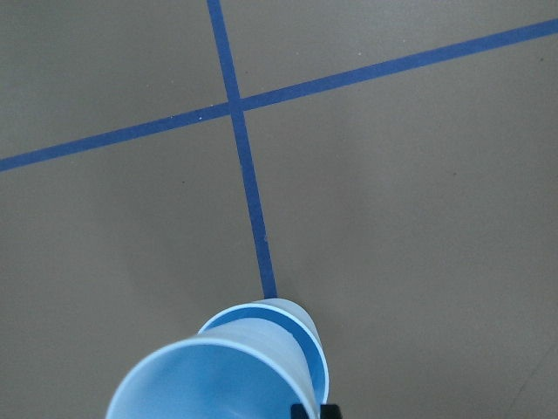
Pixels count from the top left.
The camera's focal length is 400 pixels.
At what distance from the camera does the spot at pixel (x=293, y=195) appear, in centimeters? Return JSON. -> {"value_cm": 29.6}
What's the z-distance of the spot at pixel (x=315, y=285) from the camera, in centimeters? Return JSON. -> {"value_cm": 29.0}
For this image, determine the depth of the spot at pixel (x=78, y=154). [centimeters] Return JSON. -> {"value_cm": 32.5}
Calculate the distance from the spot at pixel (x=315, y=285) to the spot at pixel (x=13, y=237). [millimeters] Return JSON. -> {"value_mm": 250}
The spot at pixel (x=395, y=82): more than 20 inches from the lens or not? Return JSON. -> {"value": false}
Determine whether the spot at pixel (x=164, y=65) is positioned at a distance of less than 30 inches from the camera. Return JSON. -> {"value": true}
